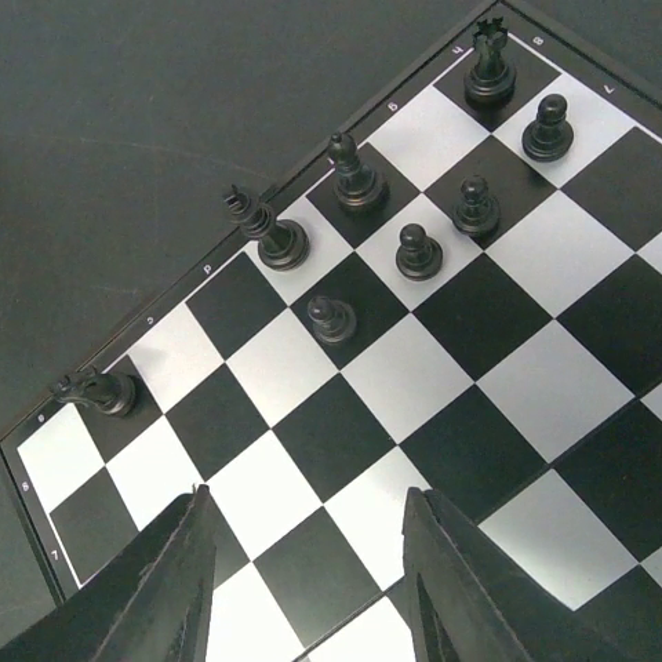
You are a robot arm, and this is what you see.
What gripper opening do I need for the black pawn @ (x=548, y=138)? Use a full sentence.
The physical width of the black pawn @ (x=548, y=138) comes out to 1.4 centimetres.

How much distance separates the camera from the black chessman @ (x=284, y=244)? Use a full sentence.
The depth at the black chessman @ (x=284, y=244) is 19.1 centimetres.

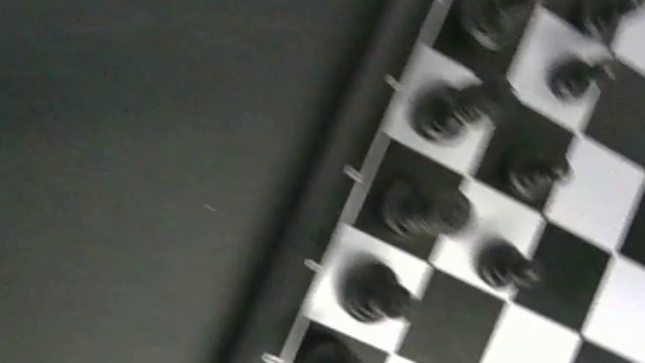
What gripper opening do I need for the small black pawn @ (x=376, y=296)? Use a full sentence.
The physical width of the small black pawn @ (x=376, y=296) comes out to 2.1 centimetres.

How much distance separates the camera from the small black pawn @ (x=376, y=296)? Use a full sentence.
The depth at the small black pawn @ (x=376, y=296) is 20.8 centimetres.

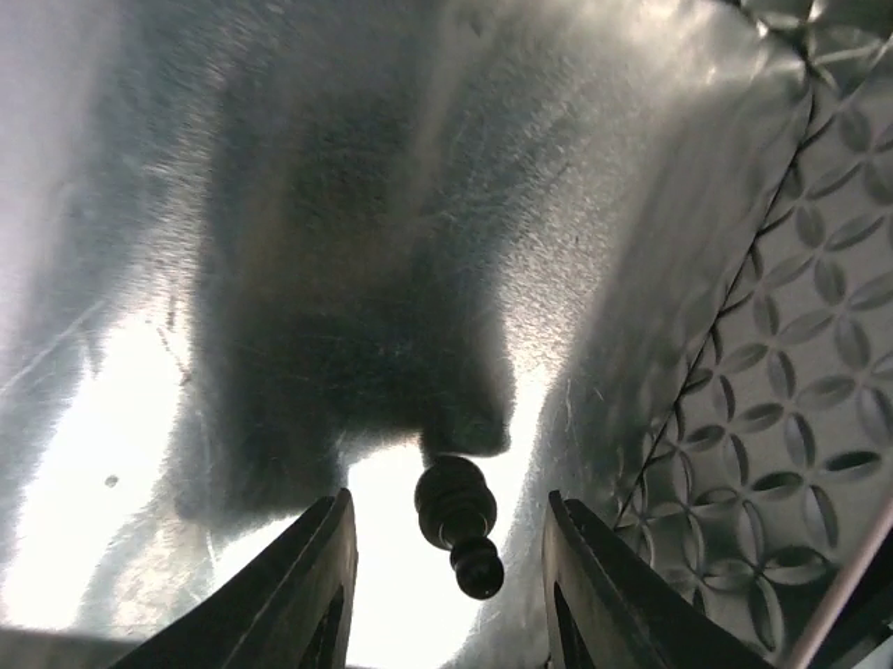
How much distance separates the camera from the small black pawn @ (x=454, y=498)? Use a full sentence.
The depth at the small black pawn @ (x=454, y=498) is 10.0 centimetres.

